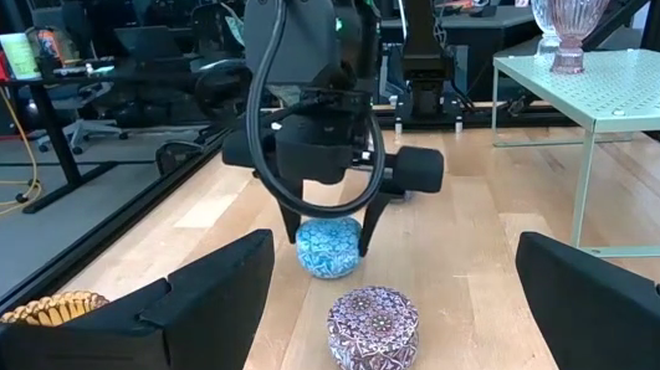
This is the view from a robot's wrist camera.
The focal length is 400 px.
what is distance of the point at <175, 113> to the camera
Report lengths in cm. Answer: Approximately 360.6 centimetres
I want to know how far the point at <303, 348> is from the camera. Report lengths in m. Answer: Approximately 0.306 metres
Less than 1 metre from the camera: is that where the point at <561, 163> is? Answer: Yep
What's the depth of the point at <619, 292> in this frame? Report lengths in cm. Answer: Approximately 6.8 centimetres
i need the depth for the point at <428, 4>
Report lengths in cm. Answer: Approximately 57.9 centimetres
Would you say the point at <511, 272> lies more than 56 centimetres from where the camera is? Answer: Nope
